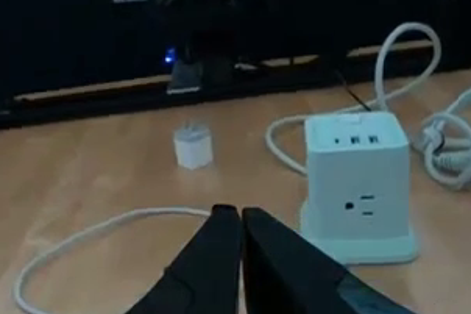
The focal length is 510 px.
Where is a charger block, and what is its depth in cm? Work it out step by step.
Position in the image: (356, 208)
Endpoints: (359, 114), (359, 263)
Size in the image = 263 - 114 = 149 px
Real size ≈ 10.8 cm
Distance from the camera = focal length * real size / size in the image = 510 * 10.8 / 149 = 37.0 cm
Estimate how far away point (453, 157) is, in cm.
44.7
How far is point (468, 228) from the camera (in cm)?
38.0
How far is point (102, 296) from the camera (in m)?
0.376
